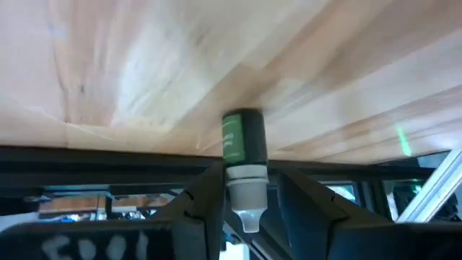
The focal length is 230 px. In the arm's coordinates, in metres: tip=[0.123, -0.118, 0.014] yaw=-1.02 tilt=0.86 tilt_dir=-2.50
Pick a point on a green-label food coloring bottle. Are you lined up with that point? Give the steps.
Green-label food coloring bottle: at (243, 145)
Going straight down, the gripper lands at: (247, 123)
Offset right in the picture ~ -0.004 m
Offset up in the picture ~ 0.017 m, ignoring height (the point only appears below the landing spot because of the viewpoint)
Picture right, in the arm's axes = (cos(yaw), sin(yaw)) = (cos(-1.02), sin(-1.02)) = (0.523, -0.852)
Picture up, in the arm's axes = (-sin(yaw), cos(yaw)) = (0.852, 0.523)
Move = offset right * picture right + offset up * picture up = -0.004 * (0.523, -0.852) + 0.017 * (0.852, 0.523) = (0.012, 0.012) m
New position = tip + move = (0.123, -0.118) + (0.012, 0.012) = (0.135, -0.106) m
Distance to move = sqrt(0.012**2 + 0.012**2) = 0.017 m
Lined up (within 0.02 m)? 0.017 < 0.02, so yes
